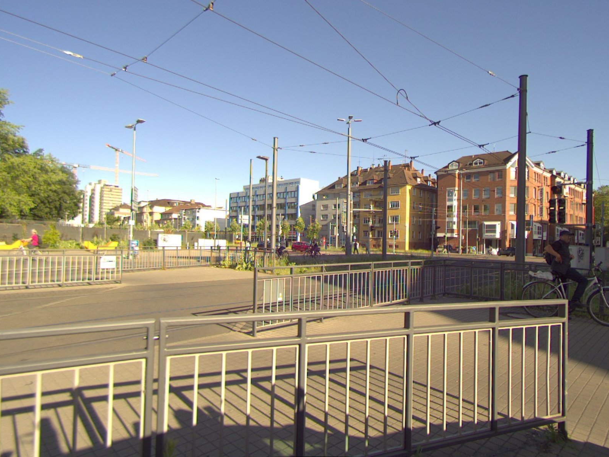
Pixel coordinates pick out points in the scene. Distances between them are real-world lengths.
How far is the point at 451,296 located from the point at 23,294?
33.1 ft

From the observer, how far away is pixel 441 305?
8044 mm

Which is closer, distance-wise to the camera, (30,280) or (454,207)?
(30,280)

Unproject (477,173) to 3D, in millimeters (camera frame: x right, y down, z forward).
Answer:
(35390, -10916, 75513)

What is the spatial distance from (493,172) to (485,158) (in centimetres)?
464

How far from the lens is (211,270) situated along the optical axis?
587 inches

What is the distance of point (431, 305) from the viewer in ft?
25.9

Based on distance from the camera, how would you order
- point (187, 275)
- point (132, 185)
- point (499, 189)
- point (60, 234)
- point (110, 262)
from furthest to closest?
point (499, 189), point (60, 234), point (132, 185), point (187, 275), point (110, 262)

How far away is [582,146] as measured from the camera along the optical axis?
1623cm

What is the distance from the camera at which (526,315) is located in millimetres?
7241

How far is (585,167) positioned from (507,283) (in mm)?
9835

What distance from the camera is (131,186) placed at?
2559cm

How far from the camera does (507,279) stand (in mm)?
10449

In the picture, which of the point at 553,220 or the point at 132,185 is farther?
the point at 132,185

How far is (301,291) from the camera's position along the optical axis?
998cm

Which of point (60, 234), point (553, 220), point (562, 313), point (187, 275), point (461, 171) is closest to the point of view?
point (562, 313)

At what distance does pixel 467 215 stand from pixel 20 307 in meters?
79.7

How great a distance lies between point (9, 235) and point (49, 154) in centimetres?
1531

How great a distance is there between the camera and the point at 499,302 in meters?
8.40

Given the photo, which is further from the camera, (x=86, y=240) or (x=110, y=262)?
(x=86, y=240)

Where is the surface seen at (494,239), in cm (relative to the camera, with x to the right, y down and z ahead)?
(3859, 213, 7459)

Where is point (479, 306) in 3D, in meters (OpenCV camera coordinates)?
(3.76, 1.61, 7.92)

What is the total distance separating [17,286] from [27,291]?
2.86 ft
